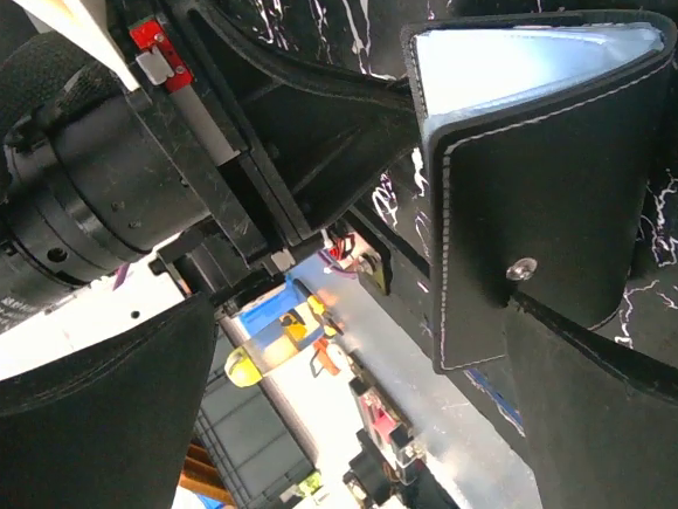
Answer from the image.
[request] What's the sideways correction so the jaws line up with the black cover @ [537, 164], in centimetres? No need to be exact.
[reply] right: 4
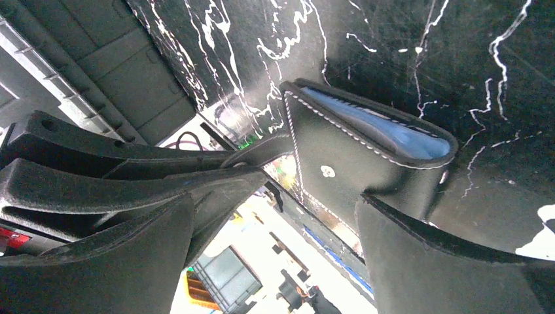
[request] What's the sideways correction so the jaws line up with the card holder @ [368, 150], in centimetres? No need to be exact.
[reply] right: 4
